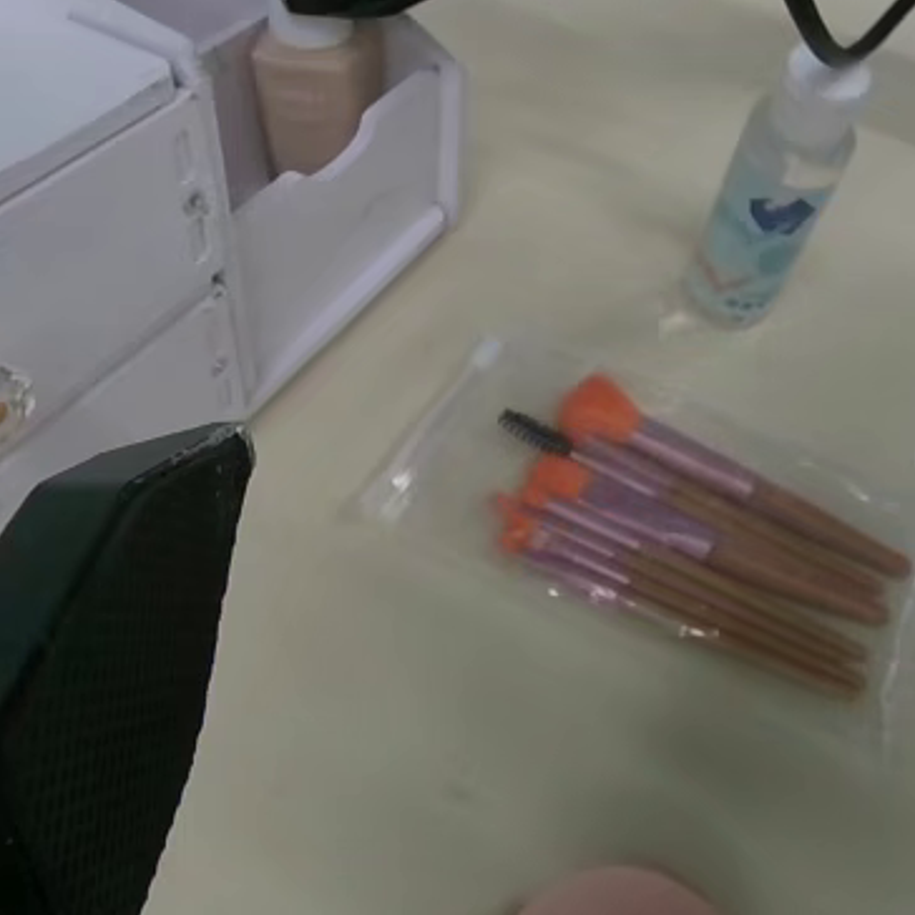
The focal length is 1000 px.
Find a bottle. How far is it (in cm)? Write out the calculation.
Position in the image: (795, 144)
Endpoints: (730, 170), (823, 208)
Apparent span = √((823 - 730)² + (208 - 170)²) = 100 px
Physical span ≈ 3.1 cm
Distance = focal length · physical span / apparent span = 1000 · 3.1 / 100 = 31.0 cm
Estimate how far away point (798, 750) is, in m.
0.24
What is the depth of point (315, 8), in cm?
27.9
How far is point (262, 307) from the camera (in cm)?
28.0
